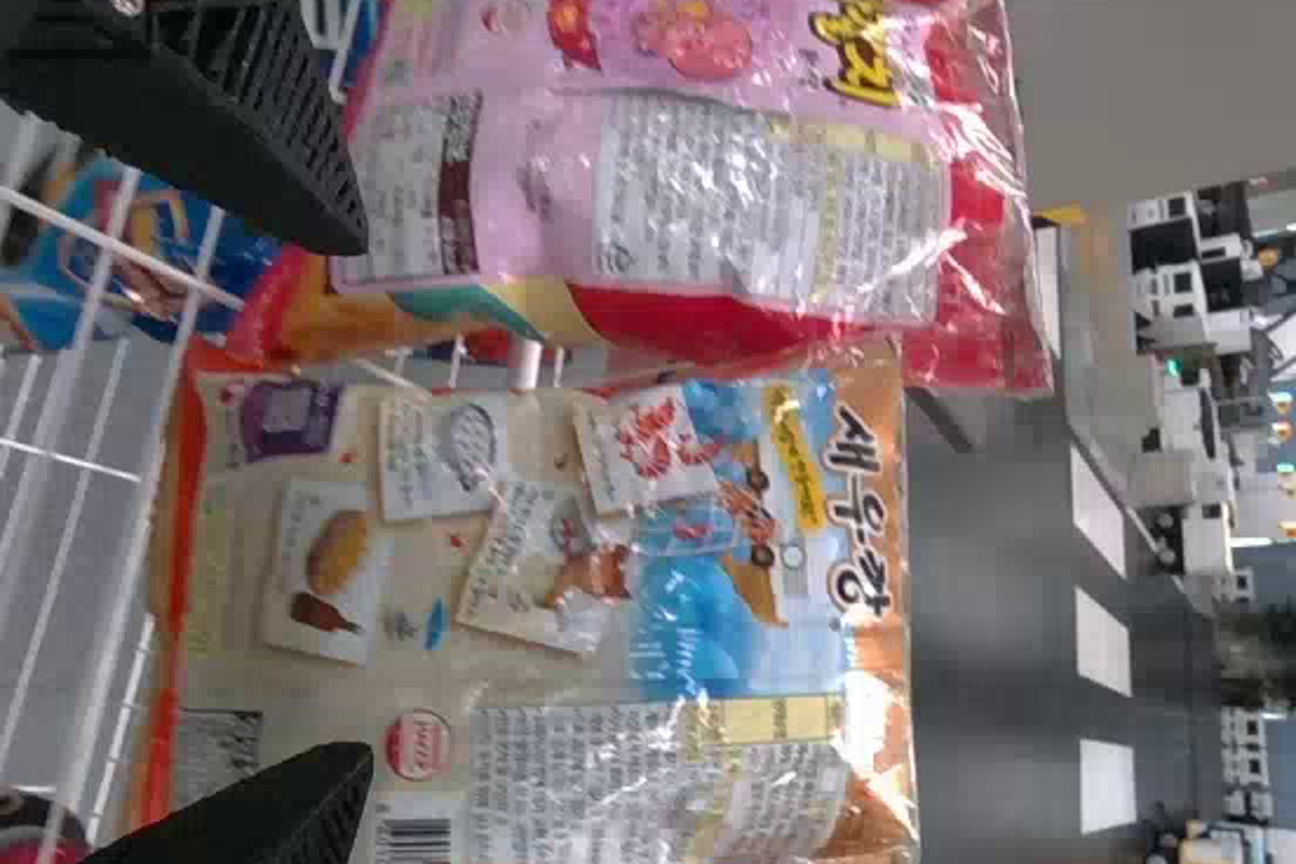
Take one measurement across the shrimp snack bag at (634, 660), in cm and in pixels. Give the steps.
Actual size ≈ 19.0 cm
Opposite edges: (160, 660), (907, 660)
Apparent size = 907 − 160 = 747 px
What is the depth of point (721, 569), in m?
0.219
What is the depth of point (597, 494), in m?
0.221
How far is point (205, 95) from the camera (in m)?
0.112
